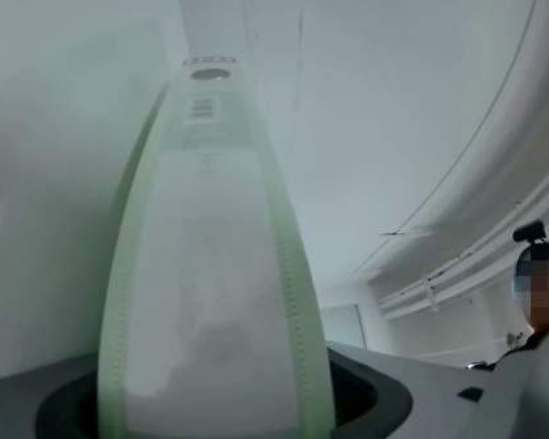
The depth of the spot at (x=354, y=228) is 4.2 ft.
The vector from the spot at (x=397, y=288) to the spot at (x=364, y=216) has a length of 6.2 ft.
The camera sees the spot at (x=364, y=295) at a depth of 7.5 ft.
